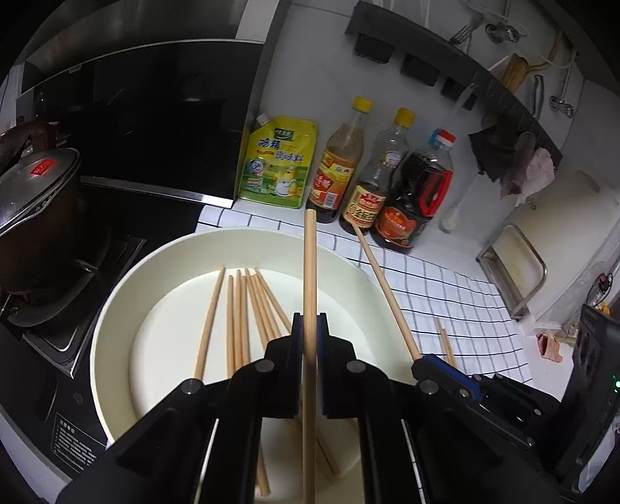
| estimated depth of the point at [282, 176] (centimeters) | 42.5 |
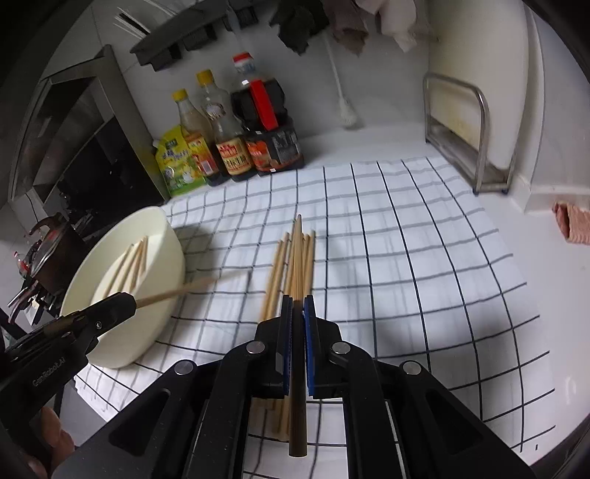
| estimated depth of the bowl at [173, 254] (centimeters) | 26.5 |
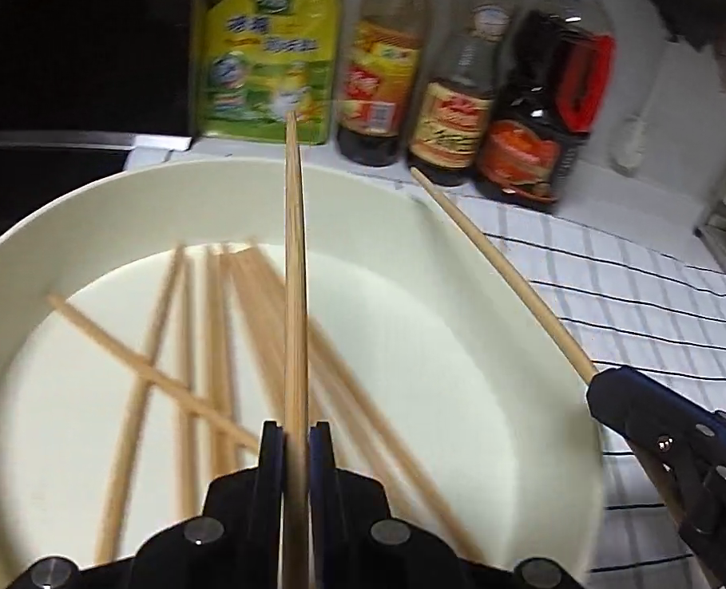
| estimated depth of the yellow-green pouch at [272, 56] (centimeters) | 42.1 |
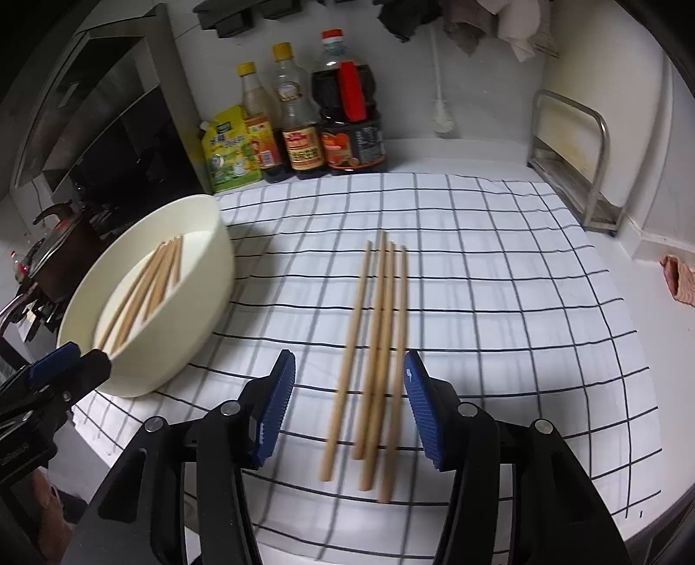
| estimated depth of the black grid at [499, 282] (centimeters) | 22.6 |
